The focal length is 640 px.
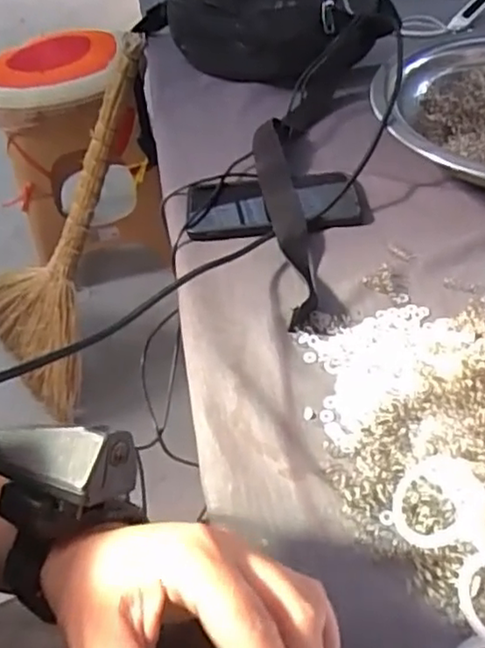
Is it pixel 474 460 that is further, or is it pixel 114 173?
pixel 114 173

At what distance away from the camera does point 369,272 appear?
0.532 meters

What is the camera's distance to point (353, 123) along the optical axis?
28.08 inches

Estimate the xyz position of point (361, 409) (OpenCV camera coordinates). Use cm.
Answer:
(8.2, 5.8, 44.2)

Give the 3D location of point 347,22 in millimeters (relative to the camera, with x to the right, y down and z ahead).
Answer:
(123, -352, 713)

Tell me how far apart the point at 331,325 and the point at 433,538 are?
184 mm

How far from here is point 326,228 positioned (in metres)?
0.584

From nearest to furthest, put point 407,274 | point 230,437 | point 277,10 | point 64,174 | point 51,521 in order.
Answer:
1. point 51,521
2. point 230,437
3. point 407,274
4. point 277,10
5. point 64,174

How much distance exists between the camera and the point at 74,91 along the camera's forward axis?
3.878ft

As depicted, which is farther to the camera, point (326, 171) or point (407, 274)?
point (326, 171)

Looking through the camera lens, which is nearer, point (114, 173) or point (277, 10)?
point (277, 10)

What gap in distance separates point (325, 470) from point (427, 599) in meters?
0.097

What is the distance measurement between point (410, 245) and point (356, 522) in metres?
0.267

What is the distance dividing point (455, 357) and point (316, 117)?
395 mm

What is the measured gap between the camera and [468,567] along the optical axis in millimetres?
348

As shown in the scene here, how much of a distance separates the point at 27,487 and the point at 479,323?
0.342 metres

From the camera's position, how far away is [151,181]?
4.513ft

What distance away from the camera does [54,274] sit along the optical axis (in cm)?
116.0

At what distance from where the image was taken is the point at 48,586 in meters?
0.274

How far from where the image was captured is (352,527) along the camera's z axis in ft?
1.284

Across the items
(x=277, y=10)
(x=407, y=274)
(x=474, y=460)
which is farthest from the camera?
(x=277, y=10)

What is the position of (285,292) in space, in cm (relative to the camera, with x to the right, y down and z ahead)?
(3.7, -2.7, 53.4)

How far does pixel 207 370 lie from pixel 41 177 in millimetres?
1006
